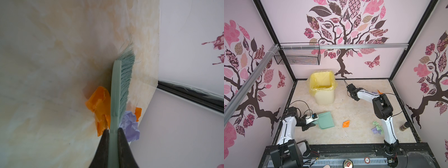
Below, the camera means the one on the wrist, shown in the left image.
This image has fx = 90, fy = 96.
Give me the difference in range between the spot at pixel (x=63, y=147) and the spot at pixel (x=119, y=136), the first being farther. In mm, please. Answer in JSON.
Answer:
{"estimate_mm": 42}
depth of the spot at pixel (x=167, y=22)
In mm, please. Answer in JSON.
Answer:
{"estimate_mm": 270}
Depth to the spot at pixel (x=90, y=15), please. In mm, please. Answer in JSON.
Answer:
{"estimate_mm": 91}
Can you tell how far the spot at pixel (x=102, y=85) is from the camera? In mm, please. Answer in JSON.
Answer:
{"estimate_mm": 143}
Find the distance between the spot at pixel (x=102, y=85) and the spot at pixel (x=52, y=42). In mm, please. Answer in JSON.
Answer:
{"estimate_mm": 83}
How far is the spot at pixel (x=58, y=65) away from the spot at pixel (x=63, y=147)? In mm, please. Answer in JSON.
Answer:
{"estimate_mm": 100}
